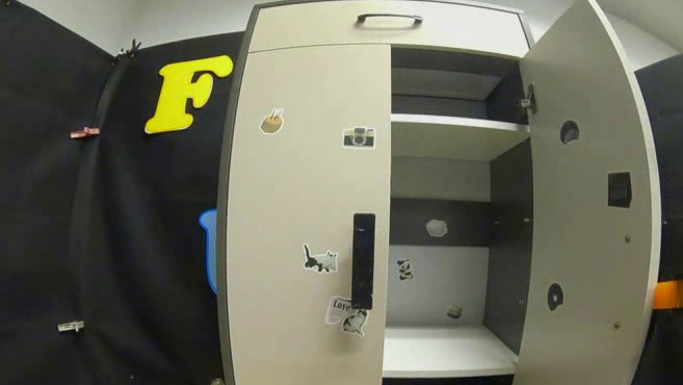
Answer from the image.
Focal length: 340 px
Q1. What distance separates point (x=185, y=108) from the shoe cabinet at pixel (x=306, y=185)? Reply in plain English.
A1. Straight line: 0.720 m.

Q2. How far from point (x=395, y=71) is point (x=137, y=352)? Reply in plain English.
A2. It comes to 1.180 m.

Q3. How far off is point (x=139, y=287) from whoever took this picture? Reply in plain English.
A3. Point (x=139, y=287) sits about 0.871 m away.

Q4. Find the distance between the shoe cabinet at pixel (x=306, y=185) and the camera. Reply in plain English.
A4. Estimated at 0.499 m.

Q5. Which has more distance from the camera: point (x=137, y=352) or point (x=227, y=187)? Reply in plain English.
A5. That would be point (x=137, y=352).

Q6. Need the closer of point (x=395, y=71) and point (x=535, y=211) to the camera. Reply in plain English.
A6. Point (x=535, y=211), by the look of it.

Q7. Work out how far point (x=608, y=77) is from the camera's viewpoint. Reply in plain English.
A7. About 0.254 m.

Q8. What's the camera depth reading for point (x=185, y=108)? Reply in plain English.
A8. About 0.969 m from the camera.

